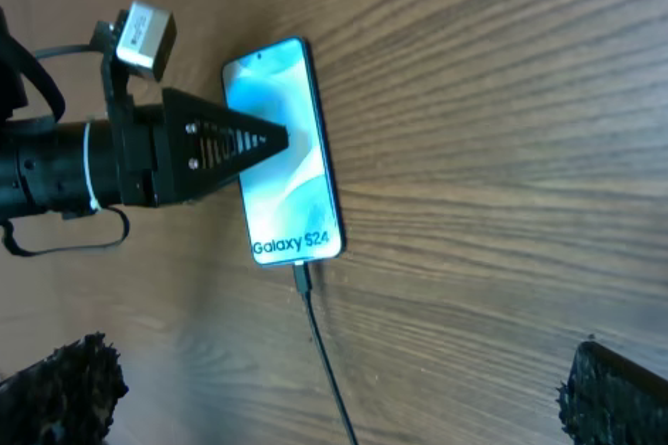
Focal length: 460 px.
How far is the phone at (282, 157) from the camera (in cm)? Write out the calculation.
True size ~ 15.8 cm
Endpoints: (263, 48), (300, 259)
Apparent size = sqrt((300 - 263)**2 + (259 - 48)**2) = 214 px
Distance = focal length * true size / apparent size = 460 * 15.8 / 214 = 34.0 cm
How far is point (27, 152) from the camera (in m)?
0.27
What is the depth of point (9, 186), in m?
0.26
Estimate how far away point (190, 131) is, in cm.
27.1
